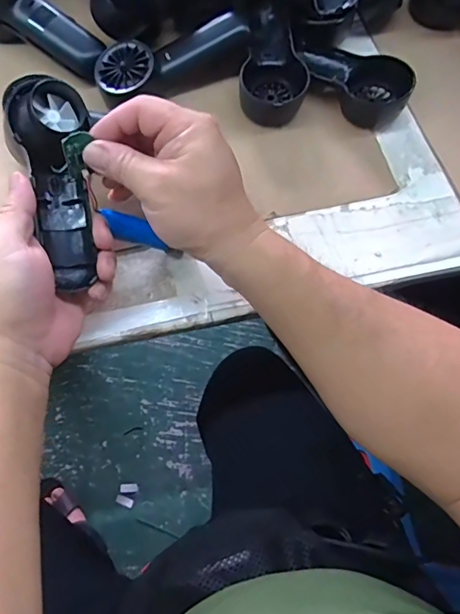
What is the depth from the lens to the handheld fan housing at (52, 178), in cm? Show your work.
Edge pixels: (47, 75), (60, 291)
Physical size across the view ~ 15.6 cm
Size in pixels = sqrt((60 - 47)**2 + (291 - 75)**2) = 216 px
Focal length ~ 470 px
Distance from the camera = focal length * physical size / size in pixels = 470 * 15.6 / 216 = 33.9 cm
